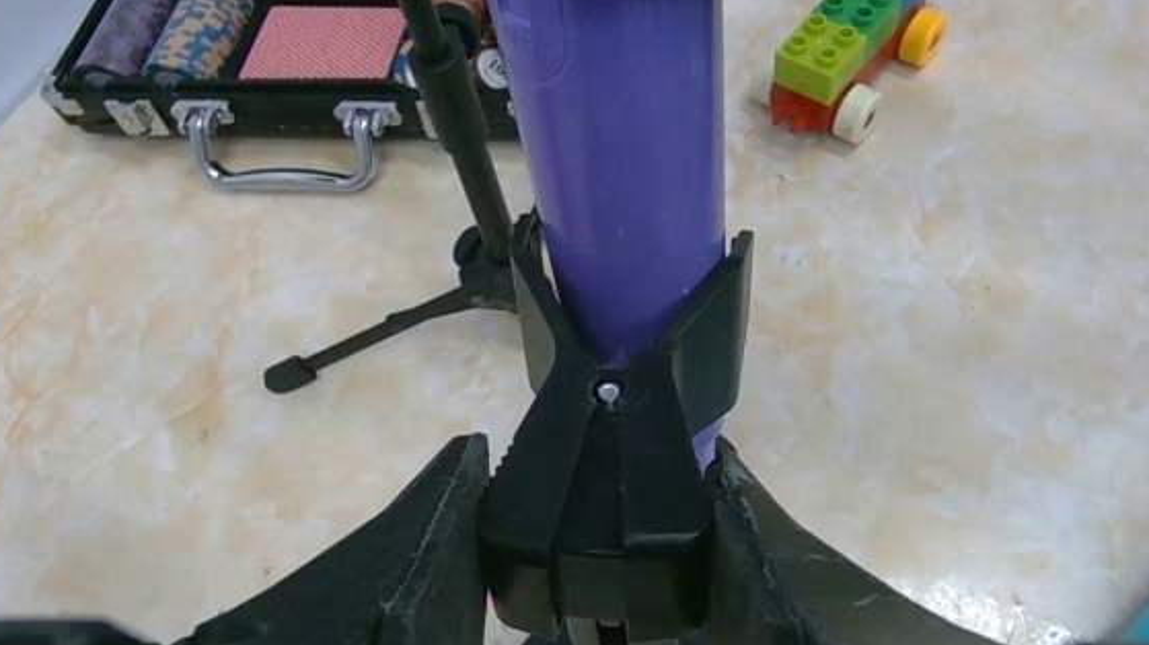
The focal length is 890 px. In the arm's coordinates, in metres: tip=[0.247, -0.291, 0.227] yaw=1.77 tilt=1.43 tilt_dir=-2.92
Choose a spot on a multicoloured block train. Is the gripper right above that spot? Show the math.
Multicoloured block train: pixel (872, 25)
Spot straight below the gripper: (593, 470)
Offset right in the picture ≈ 0.110 m
Offset up in the picture ≈ 0.293 m
Picture right, in the arm's axes = (cos(yaw), sin(yaw)) = (cos(1.77), sin(1.77)) = (-0.198, 0.980)
Picture up, in the arm's axes = (-sin(yaw), cos(yaw)) = (-0.980, -0.198)
Move = offset right × picture right + offset up × picture up = 0.110 × (-0.198, 0.980) + 0.293 × (-0.980, -0.198) = (-0.309, 0.050) m
Goal = tip + move = (0.247, -0.291) + (-0.309, 0.050) = (-0.062, -0.241) m
Distance to move = √((-0.309)² + 0.050²) = 0.313 m
Lined up (within 0.02 m)? 0.313 ≥ 0.02, so no
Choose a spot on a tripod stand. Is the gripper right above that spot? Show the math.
Tripod stand: pixel (436, 38)
Spot straight below the gripper: (593, 470)
Offset right in the picture ≈ -0.056 m
Offset up in the picture ≈ 0.172 m
Picture right, in the arm's axes = (cos(yaw), sin(yaw)) = (cos(1.77), sin(1.77)) = (-0.198, 0.980)
Picture up, in the arm's axes = (-sin(yaw), cos(yaw)) = (-0.980, -0.198)
Move = offset right × picture right + offset up × picture up = -0.056 × (-0.198, 0.980) + 0.172 × (-0.980, -0.198) = (-0.157, -0.089) m
Goal = tip + move = (0.247, -0.291) + (-0.157, -0.089) = (0.090, -0.380) m
Distance to move = √((-0.157)² + (-0.089)²) = 0.180 m
Lined up (within 0.02 m)? 0.180 ≥ 0.02, so no
